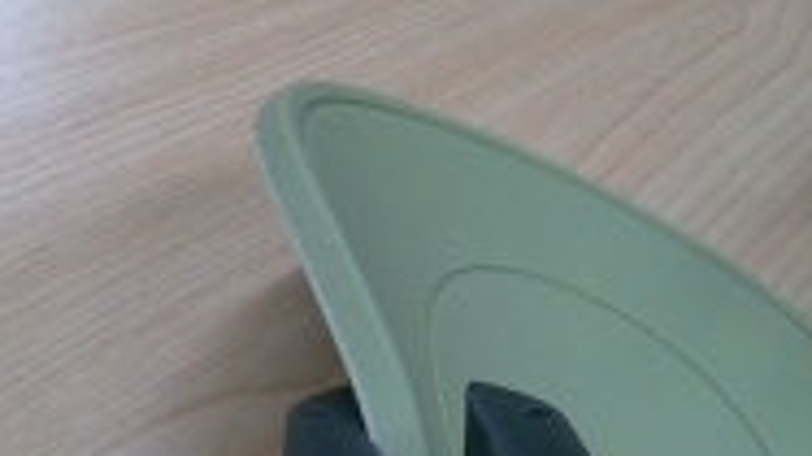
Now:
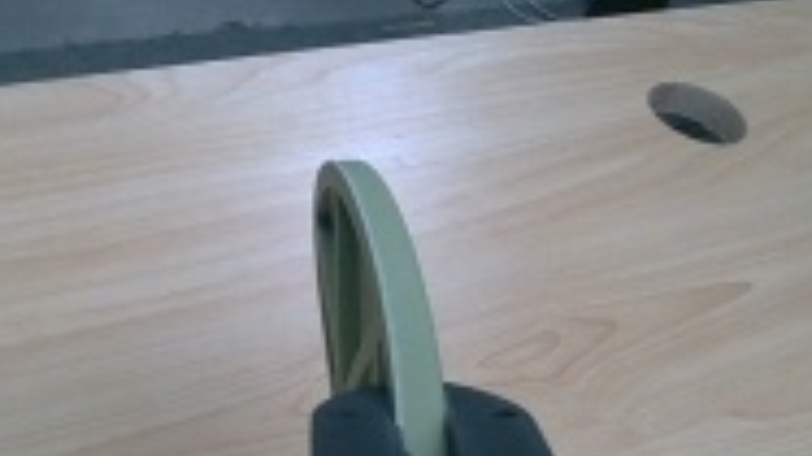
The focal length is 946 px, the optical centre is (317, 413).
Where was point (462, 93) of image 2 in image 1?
out of view
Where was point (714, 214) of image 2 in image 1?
out of view
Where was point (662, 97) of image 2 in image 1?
out of view
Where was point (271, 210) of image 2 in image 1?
out of view
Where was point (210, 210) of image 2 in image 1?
out of view
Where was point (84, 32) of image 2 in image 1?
out of view
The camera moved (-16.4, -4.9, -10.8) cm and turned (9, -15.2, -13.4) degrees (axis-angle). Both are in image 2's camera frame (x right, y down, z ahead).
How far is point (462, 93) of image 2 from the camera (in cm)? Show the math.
In image 1: out of view, so can't triangulate
Estimated depth ≈ 42.3 cm
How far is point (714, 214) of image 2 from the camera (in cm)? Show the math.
In image 1: out of view, so can't triangulate
Estimated depth ≈ 39.7 cm
